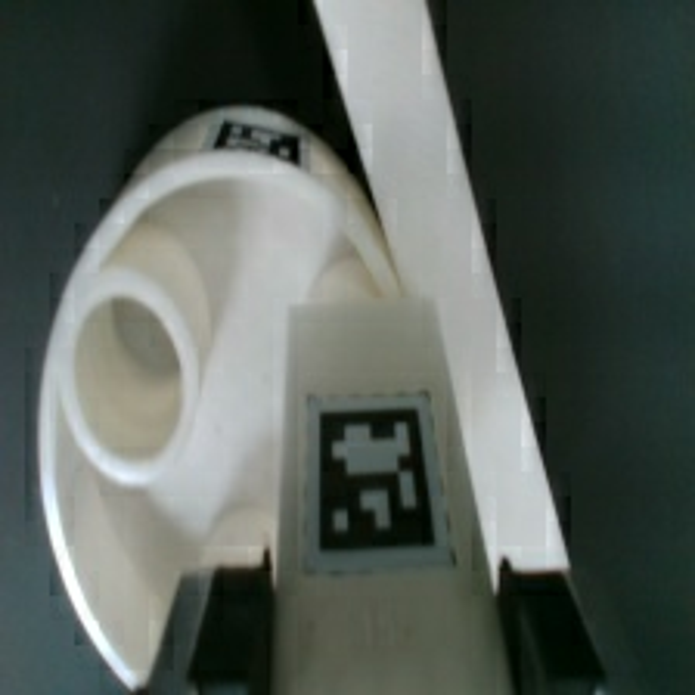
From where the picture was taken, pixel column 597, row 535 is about 0.18 meters away.
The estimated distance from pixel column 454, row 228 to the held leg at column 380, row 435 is 0.04 meters.
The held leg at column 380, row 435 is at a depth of 0.08 meters.
